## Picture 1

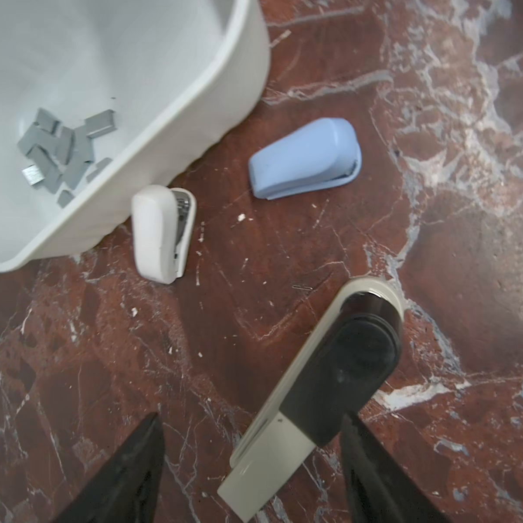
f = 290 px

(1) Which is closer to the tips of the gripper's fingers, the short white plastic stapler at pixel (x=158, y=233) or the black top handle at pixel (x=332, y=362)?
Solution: the black top handle
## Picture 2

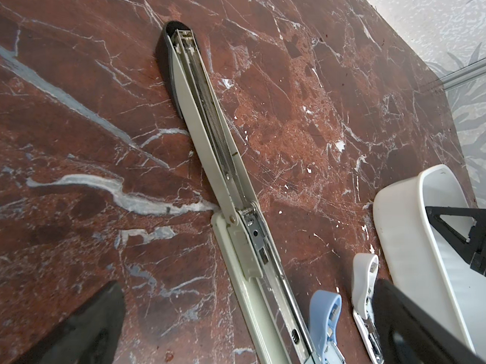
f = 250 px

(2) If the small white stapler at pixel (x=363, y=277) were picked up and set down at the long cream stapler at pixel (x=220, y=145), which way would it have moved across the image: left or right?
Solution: left
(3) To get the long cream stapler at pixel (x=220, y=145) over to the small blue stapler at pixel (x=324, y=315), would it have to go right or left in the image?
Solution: right
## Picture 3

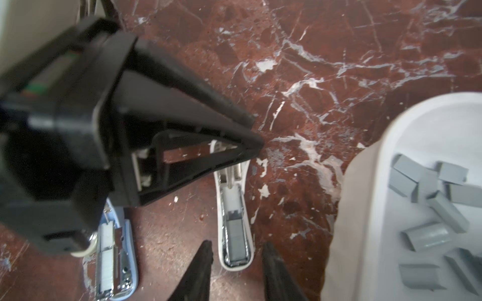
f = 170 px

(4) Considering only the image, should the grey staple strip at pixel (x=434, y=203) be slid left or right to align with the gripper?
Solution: left
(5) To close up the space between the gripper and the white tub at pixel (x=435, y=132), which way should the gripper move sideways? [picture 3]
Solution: right
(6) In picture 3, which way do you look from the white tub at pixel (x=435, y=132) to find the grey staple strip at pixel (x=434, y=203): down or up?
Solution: down
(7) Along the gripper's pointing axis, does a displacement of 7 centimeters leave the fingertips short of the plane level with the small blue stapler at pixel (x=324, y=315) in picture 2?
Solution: no
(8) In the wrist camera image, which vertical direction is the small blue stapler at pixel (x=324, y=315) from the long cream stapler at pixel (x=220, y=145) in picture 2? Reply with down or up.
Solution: down
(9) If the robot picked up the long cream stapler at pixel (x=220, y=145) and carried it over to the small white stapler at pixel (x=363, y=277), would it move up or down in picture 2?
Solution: down
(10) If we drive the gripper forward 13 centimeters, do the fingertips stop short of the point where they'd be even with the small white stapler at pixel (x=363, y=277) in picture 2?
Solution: no
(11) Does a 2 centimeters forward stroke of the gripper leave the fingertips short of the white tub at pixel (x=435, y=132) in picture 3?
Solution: yes
